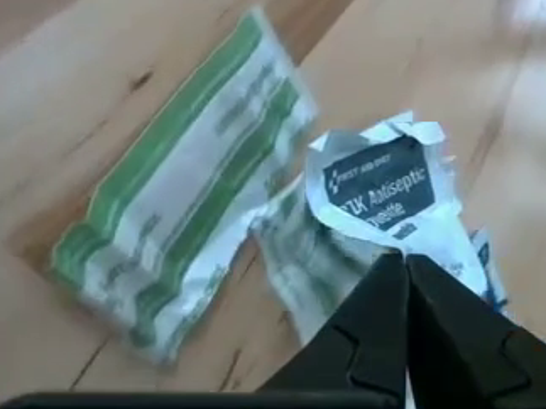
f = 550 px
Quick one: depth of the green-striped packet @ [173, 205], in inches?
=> 4.7 in from the camera.
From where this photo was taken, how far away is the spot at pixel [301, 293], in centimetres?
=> I'd estimate 14.5 cm.
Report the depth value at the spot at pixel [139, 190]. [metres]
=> Its depth is about 0.115 m.
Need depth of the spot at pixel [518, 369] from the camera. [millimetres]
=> That's 59 mm.
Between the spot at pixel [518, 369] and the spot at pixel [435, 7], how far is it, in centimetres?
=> It's about 17.7 cm.
